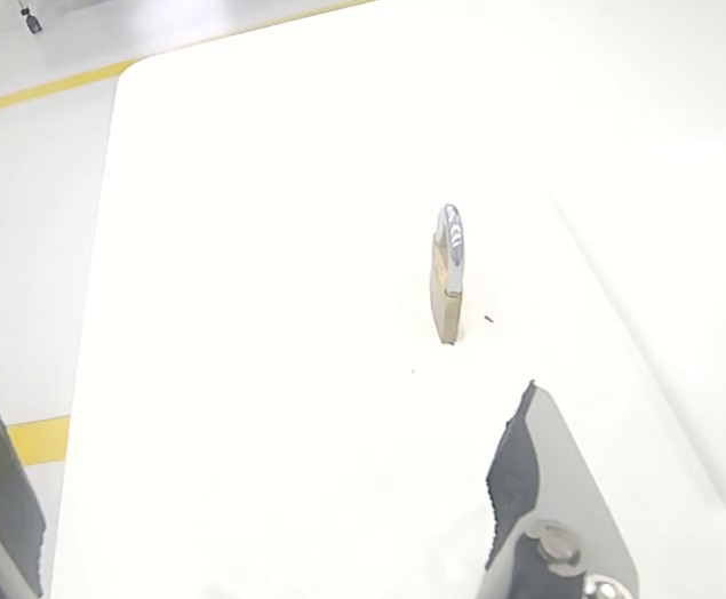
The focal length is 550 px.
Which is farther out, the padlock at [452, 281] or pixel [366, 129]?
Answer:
Pixel [366, 129].
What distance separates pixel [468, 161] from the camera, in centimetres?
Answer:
Around 36.7 centimetres.
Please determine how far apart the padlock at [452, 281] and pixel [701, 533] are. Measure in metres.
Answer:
Around 0.140 metres.
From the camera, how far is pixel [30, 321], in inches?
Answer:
Around 49.5 inches.
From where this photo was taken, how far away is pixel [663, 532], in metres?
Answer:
Around 0.221 metres.
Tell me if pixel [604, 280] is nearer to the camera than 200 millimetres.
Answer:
No.
